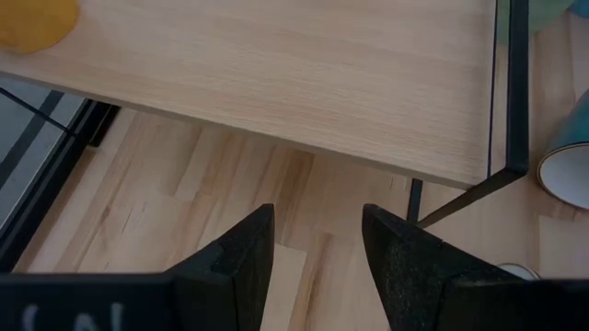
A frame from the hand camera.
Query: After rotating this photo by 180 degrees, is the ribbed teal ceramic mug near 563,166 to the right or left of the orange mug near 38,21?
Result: left
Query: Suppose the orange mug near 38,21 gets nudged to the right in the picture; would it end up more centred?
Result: yes
